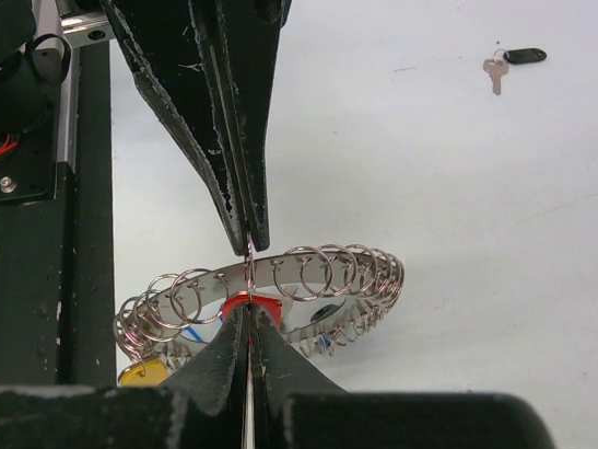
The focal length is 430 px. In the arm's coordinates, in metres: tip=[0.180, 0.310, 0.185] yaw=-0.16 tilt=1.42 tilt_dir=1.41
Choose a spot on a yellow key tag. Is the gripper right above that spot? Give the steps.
Yellow key tag: at (132, 377)
Spot straight below the gripper: (250, 414)
Gap right in the picture ~ -0.056 m
Gap up in the picture ~ -0.003 m
Picture right, in the arm's axes = (cos(yaw), sin(yaw)) = (cos(-0.16), sin(-0.16)) = (0.987, -0.159)
Picture up, in the arm's axes = (-sin(yaw), cos(yaw)) = (0.159, 0.987)
Move = gap right * picture right + gap up * picture up = -0.056 * (0.987, -0.159) + (-0.003) * (0.159, 0.987) = (-0.056, 0.006) m
New position = tip + move = (0.180, 0.310) + (-0.056, 0.006) = (0.124, 0.316) m
Length of the move = sqrt((-0.056)**2 + 0.006**2) = 0.056 m
Lined up (within 0.02 m)? 0.056 >= 0.02, so no
